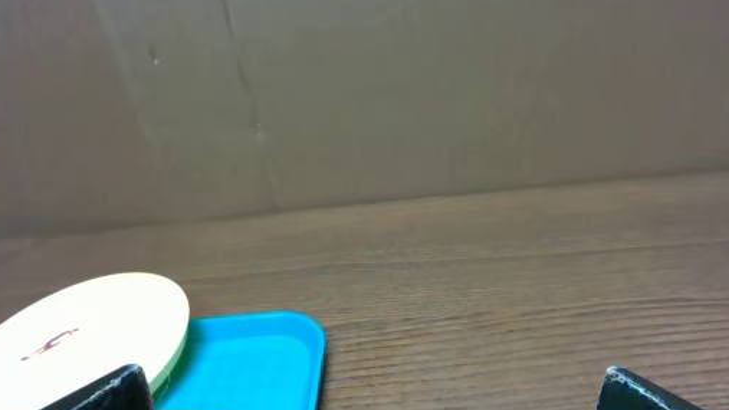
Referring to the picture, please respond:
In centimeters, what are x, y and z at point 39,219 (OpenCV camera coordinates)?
(-47.5, 2.1, 68.4)

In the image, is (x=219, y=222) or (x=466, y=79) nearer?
(x=466, y=79)

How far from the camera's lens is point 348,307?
427mm

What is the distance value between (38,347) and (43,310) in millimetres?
37

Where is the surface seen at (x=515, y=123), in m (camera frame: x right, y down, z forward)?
(0.185, -0.100, 0.570)

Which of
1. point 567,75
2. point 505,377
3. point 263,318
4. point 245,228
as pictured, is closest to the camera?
point 505,377

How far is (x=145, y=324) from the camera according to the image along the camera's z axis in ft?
1.354

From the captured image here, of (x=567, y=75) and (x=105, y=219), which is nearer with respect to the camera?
(x=567, y=75)

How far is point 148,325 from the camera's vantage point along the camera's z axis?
41.1cm

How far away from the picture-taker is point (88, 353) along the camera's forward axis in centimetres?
39.5

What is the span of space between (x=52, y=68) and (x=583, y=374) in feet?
2.164

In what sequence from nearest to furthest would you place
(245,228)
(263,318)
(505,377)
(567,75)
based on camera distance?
(505,377), (263,318), (567,75), (245,228)

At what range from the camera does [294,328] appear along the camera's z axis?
39.5 cm

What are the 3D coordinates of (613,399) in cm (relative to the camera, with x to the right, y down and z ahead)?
(4.8, 3.7, 8.7)

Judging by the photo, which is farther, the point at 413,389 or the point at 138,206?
the point at 138,206

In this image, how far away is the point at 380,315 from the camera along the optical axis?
1.344ft

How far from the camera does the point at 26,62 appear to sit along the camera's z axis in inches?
22.68

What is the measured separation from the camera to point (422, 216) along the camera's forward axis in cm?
57.7

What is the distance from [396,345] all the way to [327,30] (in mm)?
358

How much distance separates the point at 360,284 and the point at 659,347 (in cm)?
25.5

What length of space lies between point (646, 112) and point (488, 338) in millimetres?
372

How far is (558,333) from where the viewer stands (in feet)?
1.173

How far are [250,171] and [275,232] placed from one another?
0.092 meters
